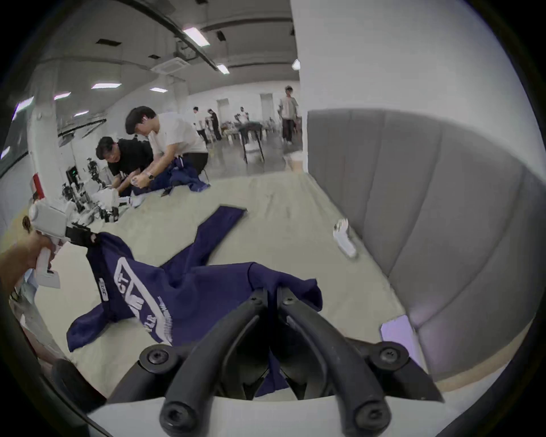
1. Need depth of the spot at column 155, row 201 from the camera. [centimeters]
83.0 centimeters or so.
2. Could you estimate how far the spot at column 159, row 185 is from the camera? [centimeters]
Maybe 103.7 centimeters.
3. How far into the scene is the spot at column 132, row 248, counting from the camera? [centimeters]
Its depth is about 48.4 centimeters.
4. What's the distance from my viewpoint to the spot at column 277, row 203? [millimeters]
Its depth is about 682 millimeters.
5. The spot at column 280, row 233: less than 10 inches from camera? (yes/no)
no
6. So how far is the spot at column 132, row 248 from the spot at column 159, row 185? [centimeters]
The distance is about 74.2 centimeters.
